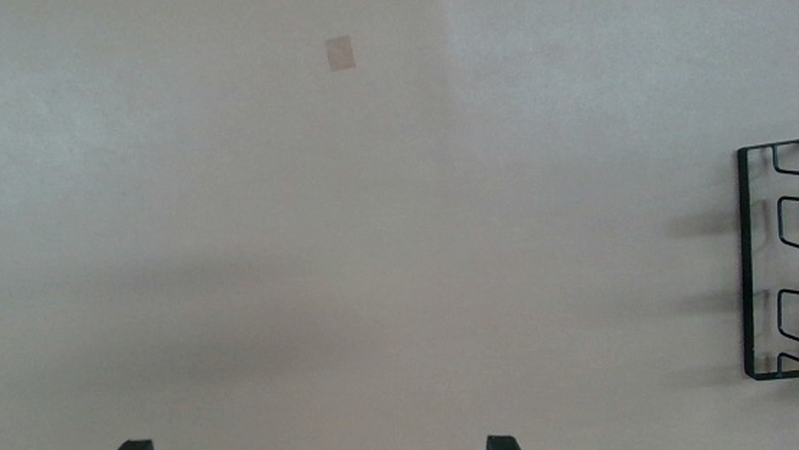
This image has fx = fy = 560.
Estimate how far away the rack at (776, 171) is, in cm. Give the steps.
True size ≈ 22.9 cm
Opposite edges: (776, 142), (776, 378)
Size in pixels = 378 − 142 = 236 px
Depth = focal length × true size ÷ size in pixels = 560 × 22.9 ÷ 236 = 54.3 cm
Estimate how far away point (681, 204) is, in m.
0.528
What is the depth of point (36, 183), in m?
0.553
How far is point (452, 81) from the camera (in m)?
0.521
